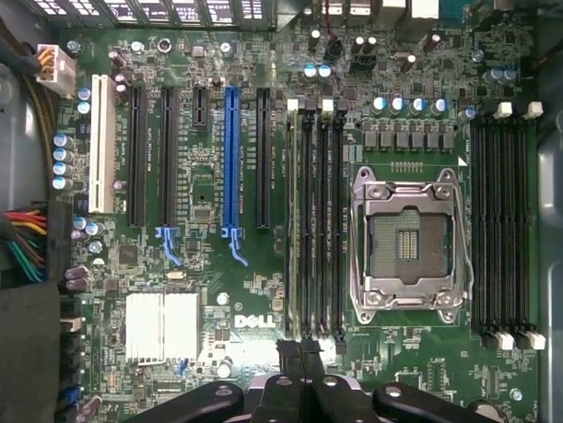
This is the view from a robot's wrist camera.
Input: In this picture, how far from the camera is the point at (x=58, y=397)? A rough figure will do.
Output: 217 mm.
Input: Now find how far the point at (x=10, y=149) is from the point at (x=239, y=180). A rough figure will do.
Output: 133 mm.
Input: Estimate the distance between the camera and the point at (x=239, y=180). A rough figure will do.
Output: 239 mm.
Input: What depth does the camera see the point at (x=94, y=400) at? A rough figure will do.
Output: 230 mm.
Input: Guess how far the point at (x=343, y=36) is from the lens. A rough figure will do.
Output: 246 mm.
